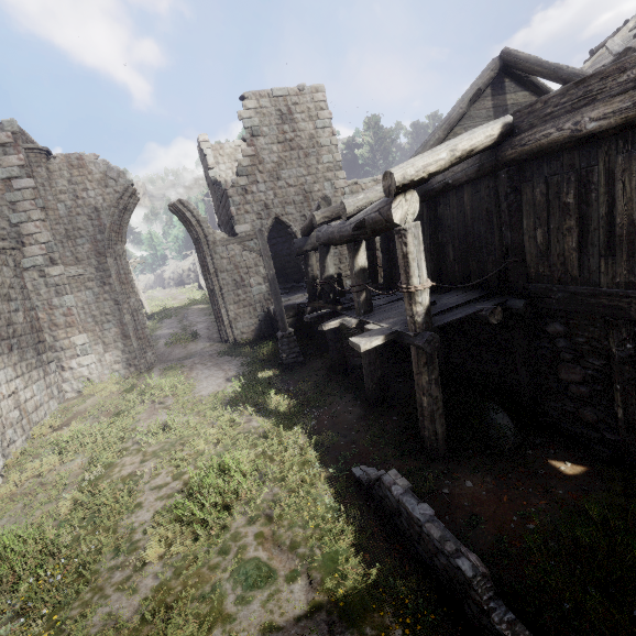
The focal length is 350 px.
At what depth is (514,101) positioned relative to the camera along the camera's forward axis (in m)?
11.5

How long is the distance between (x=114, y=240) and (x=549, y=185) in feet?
48.7

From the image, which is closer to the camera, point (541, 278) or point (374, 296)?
point (541, 278)

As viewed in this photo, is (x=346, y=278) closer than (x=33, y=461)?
No

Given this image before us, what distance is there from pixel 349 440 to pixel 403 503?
9.53 ft

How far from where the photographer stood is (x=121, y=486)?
7.31 meters

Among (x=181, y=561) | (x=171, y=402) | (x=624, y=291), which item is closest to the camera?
(x=624, y=291)

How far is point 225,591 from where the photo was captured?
4.70 meters

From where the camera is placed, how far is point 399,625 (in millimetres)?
4053

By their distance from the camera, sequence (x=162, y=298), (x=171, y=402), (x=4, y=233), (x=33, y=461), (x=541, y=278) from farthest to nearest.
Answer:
1. (x=162, y=298)
2. (x=4, y=233)
3. (x=171, y=402)
4. (x=33, y=461)
5. (x=541, y=278)

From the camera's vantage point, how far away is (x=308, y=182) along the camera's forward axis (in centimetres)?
1703

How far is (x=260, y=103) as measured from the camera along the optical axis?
16.0 m

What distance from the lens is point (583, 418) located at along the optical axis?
19.5 ft

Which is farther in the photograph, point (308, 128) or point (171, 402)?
point (308, 128)

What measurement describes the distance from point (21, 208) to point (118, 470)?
11.2 m

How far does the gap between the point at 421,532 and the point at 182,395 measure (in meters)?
8.95

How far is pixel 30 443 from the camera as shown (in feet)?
33.3

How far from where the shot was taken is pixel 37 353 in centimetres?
1247

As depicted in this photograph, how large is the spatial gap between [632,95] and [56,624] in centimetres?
998

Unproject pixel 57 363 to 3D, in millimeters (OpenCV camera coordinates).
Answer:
(-10325, 1796, 13601)

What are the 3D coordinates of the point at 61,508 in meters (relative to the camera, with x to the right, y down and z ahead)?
(-5.31, 3.93, 7.17)

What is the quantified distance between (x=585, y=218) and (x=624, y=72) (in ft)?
5.85

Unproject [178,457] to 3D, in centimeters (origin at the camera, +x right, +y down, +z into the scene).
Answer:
(-317, 315, 795)
